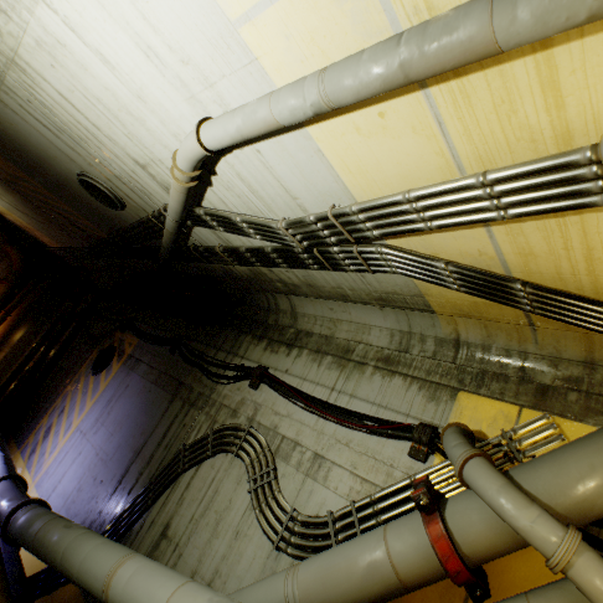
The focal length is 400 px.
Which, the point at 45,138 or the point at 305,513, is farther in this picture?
the point at 45,138

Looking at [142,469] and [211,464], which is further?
[142,469]

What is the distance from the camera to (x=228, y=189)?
4.52 meters

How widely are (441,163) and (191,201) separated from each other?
361cm

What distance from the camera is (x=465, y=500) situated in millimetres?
3132

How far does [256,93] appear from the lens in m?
2.99

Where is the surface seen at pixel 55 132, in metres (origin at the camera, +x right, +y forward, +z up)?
(-3.40, 5.55, 2.36)

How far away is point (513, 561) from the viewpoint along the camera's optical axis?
131 inches

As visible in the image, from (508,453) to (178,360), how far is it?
6482 mm

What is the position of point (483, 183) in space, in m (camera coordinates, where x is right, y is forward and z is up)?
(1.17, 2.46, 0.76)

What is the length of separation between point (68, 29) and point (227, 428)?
5.20 metres

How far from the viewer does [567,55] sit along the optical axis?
1764 millimetres

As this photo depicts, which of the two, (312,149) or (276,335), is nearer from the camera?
(312,149)

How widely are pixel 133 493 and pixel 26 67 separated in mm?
6215

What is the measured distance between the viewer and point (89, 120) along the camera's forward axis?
4744mm

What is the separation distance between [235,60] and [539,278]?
293 centimetres

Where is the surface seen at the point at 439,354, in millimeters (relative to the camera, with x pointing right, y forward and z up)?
(1688, 4783, -629)

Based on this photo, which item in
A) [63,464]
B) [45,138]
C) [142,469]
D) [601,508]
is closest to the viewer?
[601,508]

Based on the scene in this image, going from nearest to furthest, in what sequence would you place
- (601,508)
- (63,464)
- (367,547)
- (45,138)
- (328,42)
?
(328,42) → (601,508) → (367,547) → (45,138) → (63,464)

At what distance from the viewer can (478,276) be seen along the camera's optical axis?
3427 millimetres

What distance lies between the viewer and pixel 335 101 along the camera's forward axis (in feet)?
7.62

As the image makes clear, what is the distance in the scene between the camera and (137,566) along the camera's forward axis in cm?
423

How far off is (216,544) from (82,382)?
7107 millimetres
